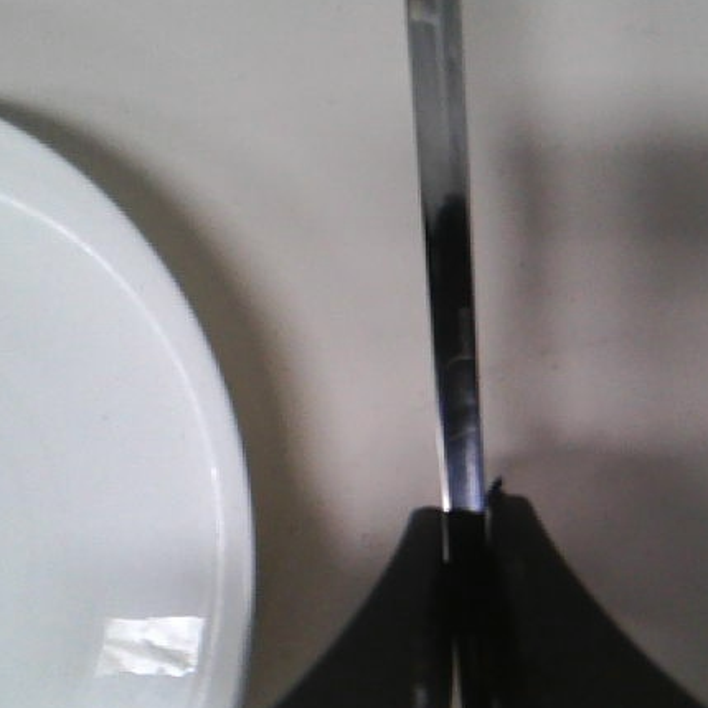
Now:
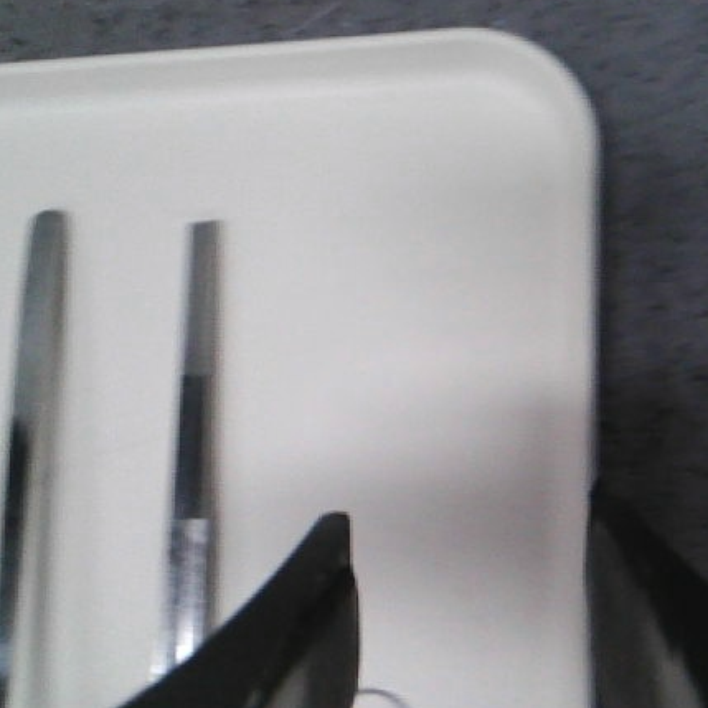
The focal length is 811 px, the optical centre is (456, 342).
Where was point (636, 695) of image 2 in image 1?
on the gripper
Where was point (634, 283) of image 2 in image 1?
out of view
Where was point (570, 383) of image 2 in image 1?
out of view
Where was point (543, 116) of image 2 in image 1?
out of view
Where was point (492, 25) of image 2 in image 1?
out of view
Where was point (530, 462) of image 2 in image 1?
out of view
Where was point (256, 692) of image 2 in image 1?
on the gripper
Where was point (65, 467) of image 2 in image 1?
[494, 365]
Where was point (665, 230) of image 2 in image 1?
out of view
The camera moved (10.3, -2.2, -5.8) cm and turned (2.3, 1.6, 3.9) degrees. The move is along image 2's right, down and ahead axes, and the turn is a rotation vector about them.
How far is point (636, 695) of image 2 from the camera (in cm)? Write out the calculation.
Same point in image 1: it moves with the camera, so can't triangulate
Estimated depth ≈ 8.9 cm
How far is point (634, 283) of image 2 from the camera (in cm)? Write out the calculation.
Same point in image 1: out of view, so can't triangulate
Estimated depth ≈ 20.4 cm
